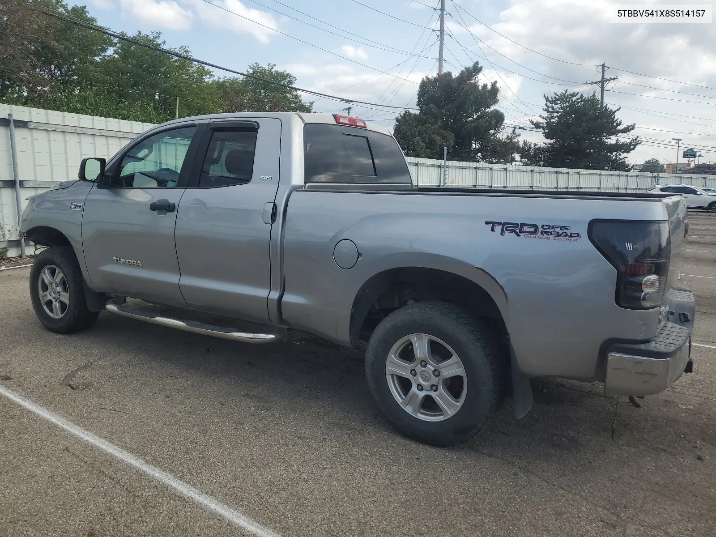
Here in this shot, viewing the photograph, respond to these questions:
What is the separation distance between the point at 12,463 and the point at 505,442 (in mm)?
2816

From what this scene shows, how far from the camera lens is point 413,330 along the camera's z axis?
10.6ft

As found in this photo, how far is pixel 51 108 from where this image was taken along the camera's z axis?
20078 millimetres

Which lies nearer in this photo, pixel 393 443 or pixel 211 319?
pixel 393 443

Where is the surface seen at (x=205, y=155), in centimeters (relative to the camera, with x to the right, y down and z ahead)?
(-119, -88, 434)

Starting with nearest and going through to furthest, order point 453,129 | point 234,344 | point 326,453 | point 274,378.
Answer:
1. point 326,453
2. point 274,378
3. point 234,344
4. point 453,129

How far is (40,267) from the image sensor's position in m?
5.38

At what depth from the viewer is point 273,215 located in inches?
149

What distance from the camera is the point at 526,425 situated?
11.9ft

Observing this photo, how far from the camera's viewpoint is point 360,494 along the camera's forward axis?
2.81m

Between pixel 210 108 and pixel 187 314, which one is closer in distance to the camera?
pixel 187 314

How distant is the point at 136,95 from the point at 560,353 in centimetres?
4074

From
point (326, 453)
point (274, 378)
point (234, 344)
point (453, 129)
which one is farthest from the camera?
point (453, 129)

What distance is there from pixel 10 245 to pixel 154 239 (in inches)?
294

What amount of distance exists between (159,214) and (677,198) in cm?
366

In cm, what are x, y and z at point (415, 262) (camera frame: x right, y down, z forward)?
(33, -3, 321)

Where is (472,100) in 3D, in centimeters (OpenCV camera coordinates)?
(859, -1261, 4166)

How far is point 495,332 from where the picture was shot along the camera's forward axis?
3268mm

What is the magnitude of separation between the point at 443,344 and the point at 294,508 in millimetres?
1170

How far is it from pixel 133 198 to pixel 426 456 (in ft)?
10.4

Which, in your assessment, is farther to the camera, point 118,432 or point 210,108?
point 210,108

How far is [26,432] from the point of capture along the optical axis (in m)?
3.43

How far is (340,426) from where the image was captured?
356cm
